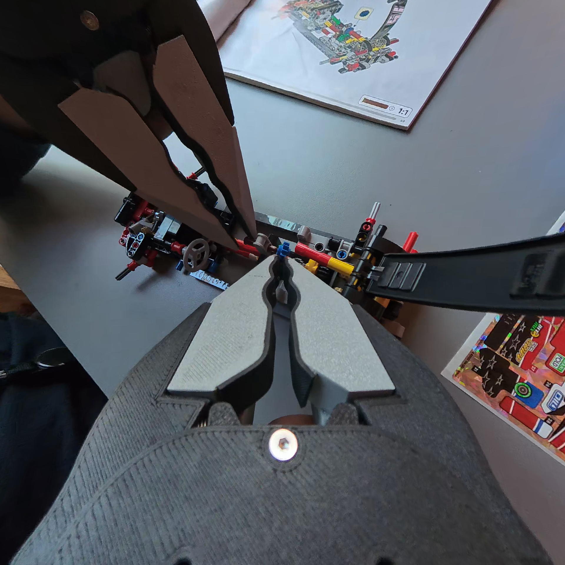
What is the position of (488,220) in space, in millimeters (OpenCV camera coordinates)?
(145, -44, 167)

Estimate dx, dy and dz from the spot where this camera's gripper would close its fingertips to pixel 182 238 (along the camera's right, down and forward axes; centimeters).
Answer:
(-7.7, -2.0, 3.1)

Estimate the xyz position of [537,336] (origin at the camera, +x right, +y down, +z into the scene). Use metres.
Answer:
(0.153, 0.033, 0.142)

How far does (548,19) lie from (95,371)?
19.00 inches

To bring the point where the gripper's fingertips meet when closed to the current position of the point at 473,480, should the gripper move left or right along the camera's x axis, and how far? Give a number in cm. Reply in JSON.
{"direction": "right", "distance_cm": 3.9}

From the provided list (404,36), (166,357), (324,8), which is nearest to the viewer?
(166,357)

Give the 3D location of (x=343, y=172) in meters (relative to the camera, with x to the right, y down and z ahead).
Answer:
(0.052, -0.094, 0.203)

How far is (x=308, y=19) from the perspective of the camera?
0.257 metres

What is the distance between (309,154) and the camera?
21.5 cm

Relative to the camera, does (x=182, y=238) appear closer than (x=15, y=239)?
Yes

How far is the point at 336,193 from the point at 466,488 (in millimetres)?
192

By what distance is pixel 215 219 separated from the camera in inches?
5.48

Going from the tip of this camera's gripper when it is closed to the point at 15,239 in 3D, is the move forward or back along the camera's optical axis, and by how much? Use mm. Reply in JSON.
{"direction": "forward", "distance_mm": 115}

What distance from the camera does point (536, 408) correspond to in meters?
0.134

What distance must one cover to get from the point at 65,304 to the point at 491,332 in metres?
0.349

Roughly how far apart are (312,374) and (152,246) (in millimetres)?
184

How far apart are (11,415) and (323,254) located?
10.47 inches

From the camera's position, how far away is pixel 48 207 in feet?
0.887

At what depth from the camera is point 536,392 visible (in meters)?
0.136

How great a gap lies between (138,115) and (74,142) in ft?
0.098

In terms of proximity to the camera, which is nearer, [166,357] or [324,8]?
[166,357]

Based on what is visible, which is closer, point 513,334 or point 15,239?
point 513,334

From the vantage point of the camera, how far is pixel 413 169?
190 mm

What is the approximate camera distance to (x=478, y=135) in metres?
0.185

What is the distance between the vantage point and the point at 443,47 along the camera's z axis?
21.1 cm

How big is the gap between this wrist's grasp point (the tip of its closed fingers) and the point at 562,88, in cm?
25.2

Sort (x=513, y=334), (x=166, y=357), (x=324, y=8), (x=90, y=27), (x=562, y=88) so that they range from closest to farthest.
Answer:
(x=166, y=357) < (x=90, y=27) < (x=513, y=334) < (x=562, y=88) < (x=324, y=8)
